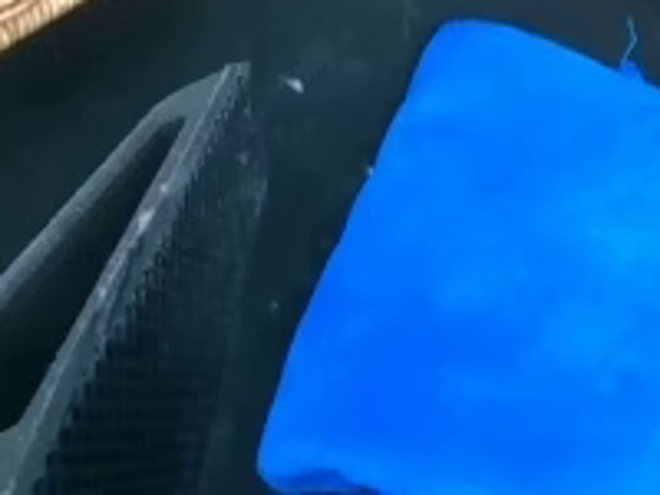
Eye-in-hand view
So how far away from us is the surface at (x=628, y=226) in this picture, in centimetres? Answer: 30
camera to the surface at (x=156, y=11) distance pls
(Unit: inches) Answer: 14
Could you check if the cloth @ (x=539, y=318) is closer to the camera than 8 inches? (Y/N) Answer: N
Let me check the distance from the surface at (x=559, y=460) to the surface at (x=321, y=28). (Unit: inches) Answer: 7
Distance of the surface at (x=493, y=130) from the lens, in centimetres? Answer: 31
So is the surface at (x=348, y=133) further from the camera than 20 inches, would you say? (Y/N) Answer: N
